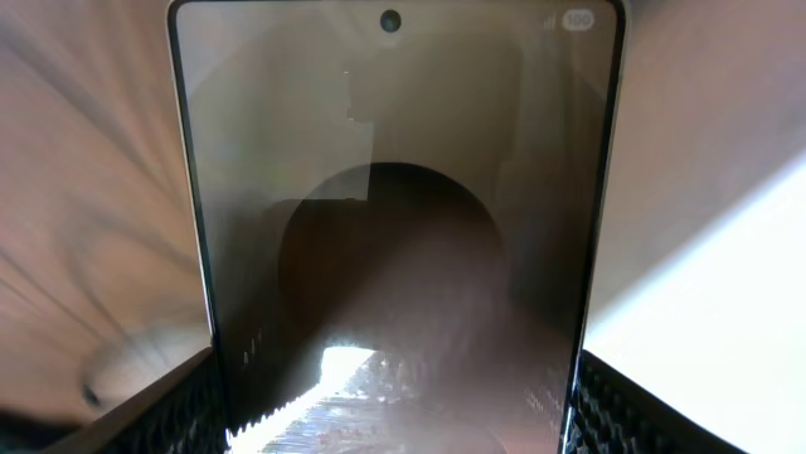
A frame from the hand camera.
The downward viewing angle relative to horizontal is 31 degrees.
